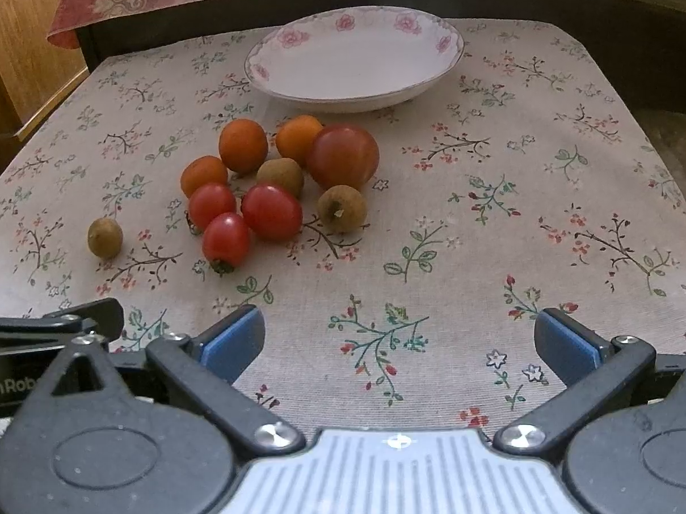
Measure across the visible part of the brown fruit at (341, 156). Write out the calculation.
Real size ≈ 4.1 cm
Opposite edges: (308, 156), (378, 157)
Size in pixels = √((378 − 308)² + (157 − 156)²) = 70 px
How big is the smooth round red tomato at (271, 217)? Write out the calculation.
Real size ≈ 3.1 cm
Opposite edges: (271, 185), (271, 240)
Size in pixels = 240 − 185 = 55 px
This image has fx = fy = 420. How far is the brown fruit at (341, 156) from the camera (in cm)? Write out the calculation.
Distance = focal length × real size / size in pixels = 420 × 4.1 / 70 = 24.6 cm
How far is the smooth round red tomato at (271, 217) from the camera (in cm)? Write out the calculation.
Distance = focal length × real size / size in pixels = 420 × 3.1 / 55 = 23.7 cm
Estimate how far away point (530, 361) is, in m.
0.180
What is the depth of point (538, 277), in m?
0.211
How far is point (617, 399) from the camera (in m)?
0.067
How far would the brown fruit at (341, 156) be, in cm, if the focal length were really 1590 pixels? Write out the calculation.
Distance = focal length × real size / size in pixels = 1590 × 4.1 / 70 = 93.1 cm
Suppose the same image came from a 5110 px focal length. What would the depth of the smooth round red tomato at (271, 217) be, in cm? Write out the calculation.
Distance = focal length × real size / size in pixels = 5110 × 3.1 / 55 = 288.0 cm
